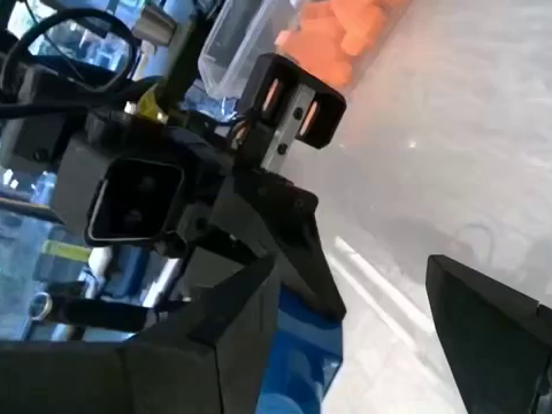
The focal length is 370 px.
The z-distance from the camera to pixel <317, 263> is 0.17 m.
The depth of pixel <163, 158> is 0.19 m.
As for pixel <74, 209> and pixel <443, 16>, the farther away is pixel <443, 16>.
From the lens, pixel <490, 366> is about 0.07 m away.
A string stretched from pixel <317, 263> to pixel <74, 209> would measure 0.11 m.
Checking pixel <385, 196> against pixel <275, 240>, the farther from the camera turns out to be pixel <385, 196>.
